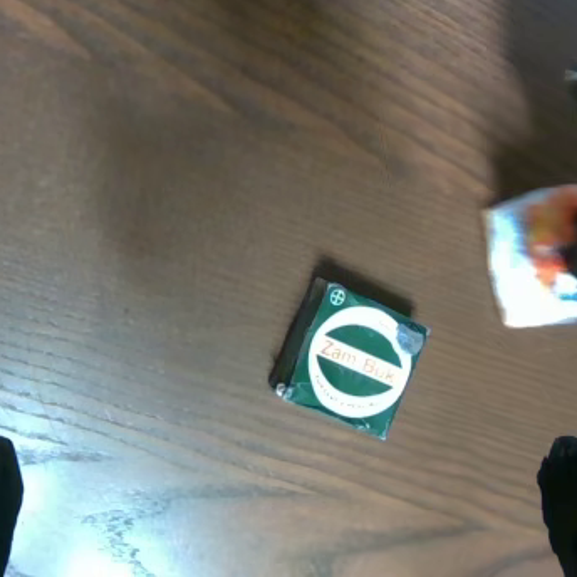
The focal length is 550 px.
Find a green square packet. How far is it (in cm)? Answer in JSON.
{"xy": [356, 343], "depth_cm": 27.0}
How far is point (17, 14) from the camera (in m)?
0.247
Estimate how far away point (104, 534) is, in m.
0.260
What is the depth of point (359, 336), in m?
0.270
